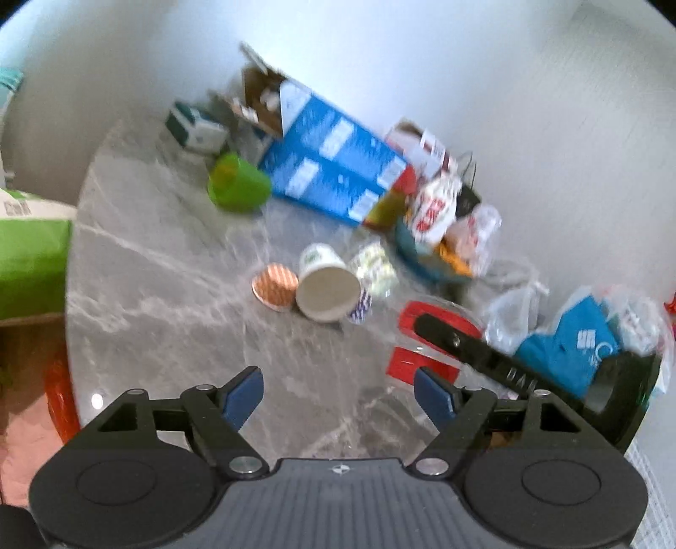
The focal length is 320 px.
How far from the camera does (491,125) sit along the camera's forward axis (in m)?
1.039

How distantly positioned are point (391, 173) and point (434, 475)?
2.353ft

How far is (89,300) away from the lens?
0.192 meters

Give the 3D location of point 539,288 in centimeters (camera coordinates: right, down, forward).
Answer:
(57.4, -3.3, 76.1)

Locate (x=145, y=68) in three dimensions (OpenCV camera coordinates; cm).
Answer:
(-40.8, -49.4, 43.8)

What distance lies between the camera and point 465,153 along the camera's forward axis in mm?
1068

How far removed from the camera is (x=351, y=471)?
0.059 meters

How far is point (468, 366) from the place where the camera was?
18.9 cm

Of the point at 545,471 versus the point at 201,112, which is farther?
the point at 201,112

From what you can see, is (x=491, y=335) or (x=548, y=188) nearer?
(x=491, y=335)

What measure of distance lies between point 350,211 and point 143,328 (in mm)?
583

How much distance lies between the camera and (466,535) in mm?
38

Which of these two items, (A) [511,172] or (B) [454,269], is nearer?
(B) [454,269]

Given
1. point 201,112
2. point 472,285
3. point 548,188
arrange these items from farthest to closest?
point 548,188, point 472,285, point 201,112

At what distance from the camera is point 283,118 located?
1.545 feet

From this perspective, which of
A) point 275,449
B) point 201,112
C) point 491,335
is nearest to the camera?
point 275,449

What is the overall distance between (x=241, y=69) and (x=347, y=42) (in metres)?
0.289

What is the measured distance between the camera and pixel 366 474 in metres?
0.058

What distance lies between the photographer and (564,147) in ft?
2.771

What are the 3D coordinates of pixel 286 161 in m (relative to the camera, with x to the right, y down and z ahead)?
(-0.095, -0.257, 0.543)

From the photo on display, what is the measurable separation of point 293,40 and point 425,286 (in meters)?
0.684

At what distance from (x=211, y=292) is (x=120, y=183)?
0.711ft

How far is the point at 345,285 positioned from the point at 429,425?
190mm
